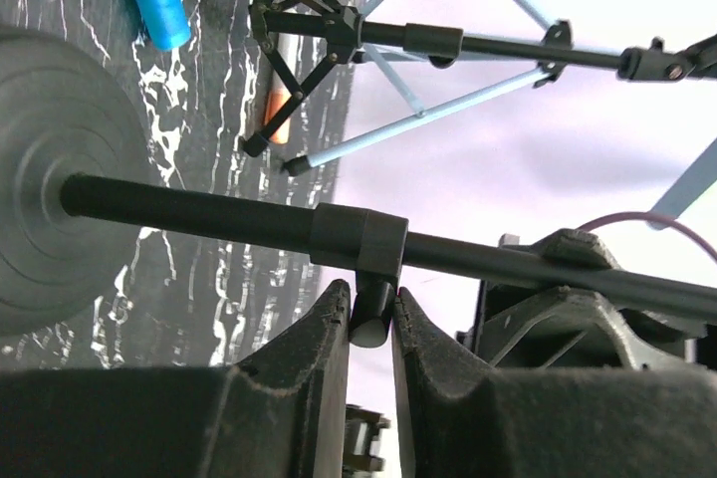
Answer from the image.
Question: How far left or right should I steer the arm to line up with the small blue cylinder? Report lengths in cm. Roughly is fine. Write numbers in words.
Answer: Ten centimetres to the left.

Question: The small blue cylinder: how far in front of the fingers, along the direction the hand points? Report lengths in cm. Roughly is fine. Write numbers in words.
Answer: Thirteen centimetres.

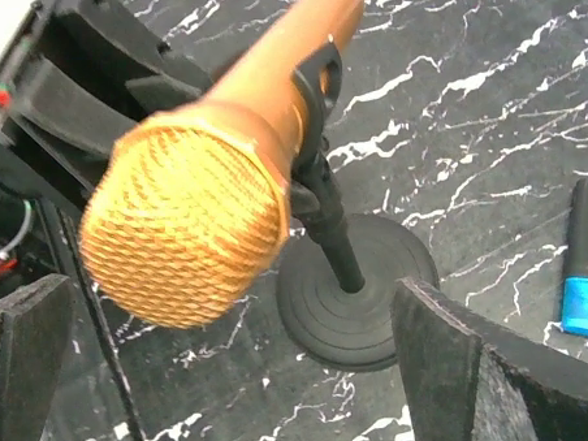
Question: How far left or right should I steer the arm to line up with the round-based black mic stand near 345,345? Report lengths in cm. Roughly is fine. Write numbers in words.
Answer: Seven centimetres to the right.

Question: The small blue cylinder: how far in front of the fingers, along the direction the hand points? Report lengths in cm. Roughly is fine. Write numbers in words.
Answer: Ten centimetres.

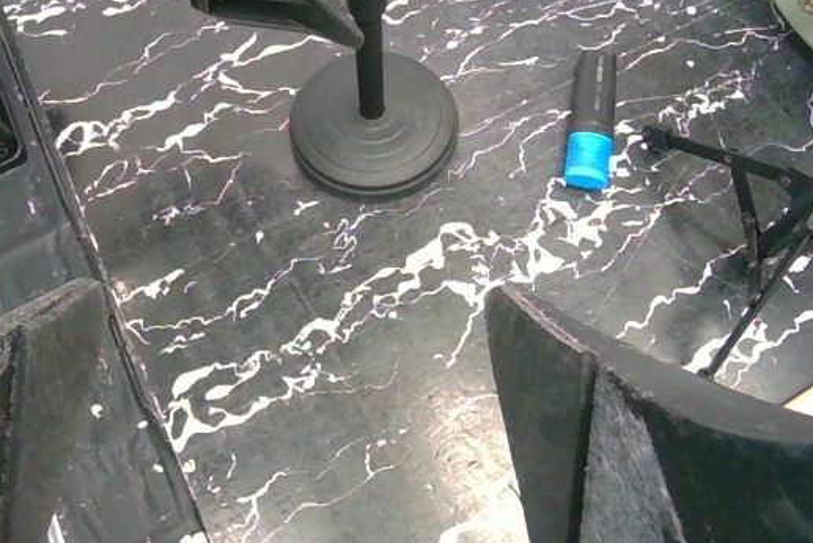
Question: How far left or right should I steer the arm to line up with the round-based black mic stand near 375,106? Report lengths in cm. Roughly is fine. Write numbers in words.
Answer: Four centimetres to the right.

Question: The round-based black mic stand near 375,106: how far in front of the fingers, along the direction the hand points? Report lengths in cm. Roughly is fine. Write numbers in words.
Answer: Twenty-four centimetres.

